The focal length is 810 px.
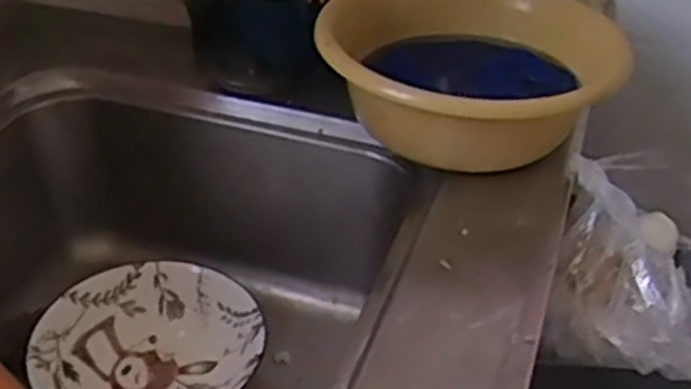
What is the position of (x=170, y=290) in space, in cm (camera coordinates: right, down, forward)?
(-16.6, 9.1, 76.4)

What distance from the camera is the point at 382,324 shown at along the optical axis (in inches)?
20.73

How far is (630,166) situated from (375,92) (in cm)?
22.0

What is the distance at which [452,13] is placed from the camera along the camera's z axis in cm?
78.4

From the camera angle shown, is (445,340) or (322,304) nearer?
(445,340)

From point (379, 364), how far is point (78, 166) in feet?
1.34

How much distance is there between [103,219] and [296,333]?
223mm

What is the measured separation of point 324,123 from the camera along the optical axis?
72.7 centimetres

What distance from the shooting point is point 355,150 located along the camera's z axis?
0.70 m

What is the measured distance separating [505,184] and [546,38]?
163 mm

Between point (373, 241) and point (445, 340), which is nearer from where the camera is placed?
point (445, 340)

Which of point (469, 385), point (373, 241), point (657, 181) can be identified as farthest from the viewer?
point (373, 241)

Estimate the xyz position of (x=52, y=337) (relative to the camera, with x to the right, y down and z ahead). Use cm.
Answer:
(-25.4, 12.4, 69.8)

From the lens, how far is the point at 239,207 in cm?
78.1

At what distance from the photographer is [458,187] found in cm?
63.6

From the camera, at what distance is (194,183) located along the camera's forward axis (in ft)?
2.55

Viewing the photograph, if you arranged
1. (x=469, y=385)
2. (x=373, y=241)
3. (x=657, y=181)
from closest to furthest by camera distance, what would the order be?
(x=469, y=385)
(x=657, y=181)
(x=373, y=241)

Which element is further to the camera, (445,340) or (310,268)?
(310,268)

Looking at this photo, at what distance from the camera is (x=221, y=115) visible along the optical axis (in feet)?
2.42

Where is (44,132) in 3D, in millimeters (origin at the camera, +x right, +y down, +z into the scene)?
(-280, -57, 755)

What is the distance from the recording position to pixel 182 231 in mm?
809

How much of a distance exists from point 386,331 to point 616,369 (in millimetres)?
180

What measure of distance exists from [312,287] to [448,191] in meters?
0.22
